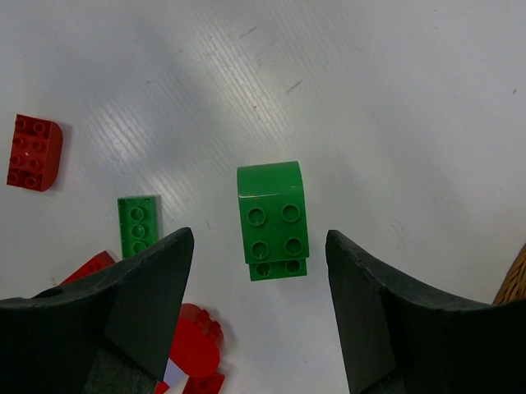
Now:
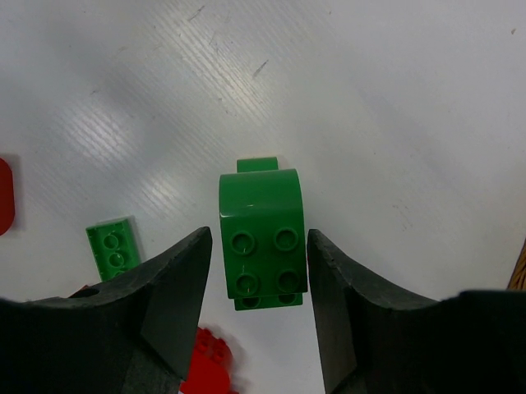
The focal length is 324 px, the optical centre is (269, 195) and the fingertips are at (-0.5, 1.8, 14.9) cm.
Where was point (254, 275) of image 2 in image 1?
[266, 242]
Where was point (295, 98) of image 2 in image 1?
[319, 117]
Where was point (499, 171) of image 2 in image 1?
[489, 210]
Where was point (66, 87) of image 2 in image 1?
[125, 74]
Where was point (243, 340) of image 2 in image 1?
[236, 326]
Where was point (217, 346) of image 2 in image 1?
[212, 327]
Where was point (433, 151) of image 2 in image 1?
[433, 182]
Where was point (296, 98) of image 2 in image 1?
[320, 117]
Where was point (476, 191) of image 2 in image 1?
[467, 224]
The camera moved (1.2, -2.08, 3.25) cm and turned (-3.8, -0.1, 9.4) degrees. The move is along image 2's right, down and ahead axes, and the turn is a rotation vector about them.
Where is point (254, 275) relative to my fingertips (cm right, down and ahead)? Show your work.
In image 1: (266, 242)
Lens distortion: small
With the camera's turn undone = (266, 242) rotated by (3.8, 0.1, -9.4) degrees = (272, 220)
Shift in y = 220 − 275 = -55 px
Pixels from centre = 220 − 195 = 25 px
Depth = (focal length × move down − pixels from centre × move ahead) / shift = (324 × (-2.08) − 25 × 3.25) / (-55) = (-673.92 − 81.25) / (-55) = -755.17 / (-55) = 13.7 cm
Right of the camera = (x − centre x) × depth / focal length = (254 − 269) × 13.7 / 324 = -0.6 cm
Down from the camera = (y − centre y) × depth / focal length = (275 − 195) × 13.7 / 324 = 3.4 cm
Offset = (right, down, depth) − fingertips = (-0.6, 3.4, 13.7) − (-0.5, 1.8, 14.9) = (-0.1, 1.6, -1.2) cm
Is that point where the fingertips would close? yes
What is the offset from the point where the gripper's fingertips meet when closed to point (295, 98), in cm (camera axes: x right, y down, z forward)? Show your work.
In image 1: (319, 117)
Lens distortion: small, but the parallax is too slight for a reliable depth
Depth by eye ≈ 26.0 cm
Right of the camera = (x − centre x) × depth / focal length = (295 − 269) × 26.0 / 324 = 2.1 cm
Down from the camera = (y − centre y) × depth / focal length = (98 − 195) × 26.0 / 324 = -7.8 cm
Offset = (right, down, depth) − fingertips = (2.1, -7.8, 26.0) − (-0.5, 1.8, 14.9) = (2.6, -9.6, 11.1) cm
Is that point where the fingertips would close? no
